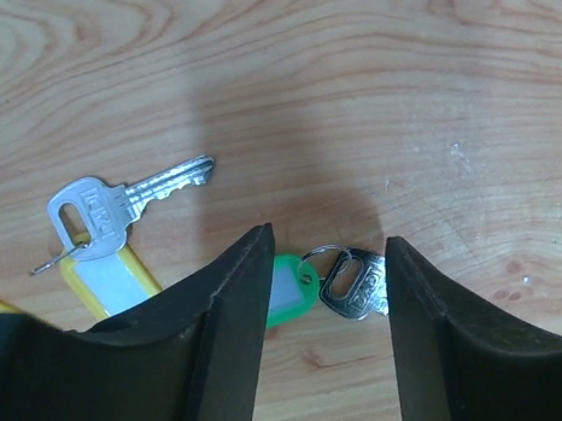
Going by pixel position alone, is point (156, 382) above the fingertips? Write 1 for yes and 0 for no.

0

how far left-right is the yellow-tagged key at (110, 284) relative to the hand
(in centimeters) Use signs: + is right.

-7.0

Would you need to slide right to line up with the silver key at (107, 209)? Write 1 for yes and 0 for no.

0

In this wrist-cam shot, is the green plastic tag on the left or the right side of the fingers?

left

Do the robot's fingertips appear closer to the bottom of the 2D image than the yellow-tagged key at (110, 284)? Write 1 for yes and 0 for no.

0

